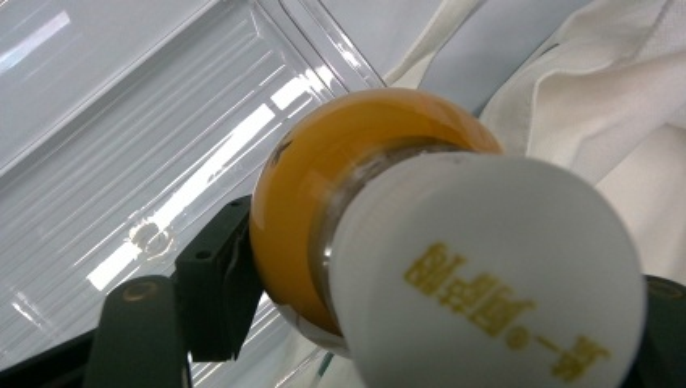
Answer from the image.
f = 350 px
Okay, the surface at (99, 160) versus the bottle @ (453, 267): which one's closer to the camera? bottle @ (453, 267)
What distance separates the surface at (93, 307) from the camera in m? 0.194
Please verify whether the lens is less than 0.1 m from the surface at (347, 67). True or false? False
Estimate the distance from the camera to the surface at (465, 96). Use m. 0.207
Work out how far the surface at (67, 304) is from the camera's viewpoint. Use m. 0.192
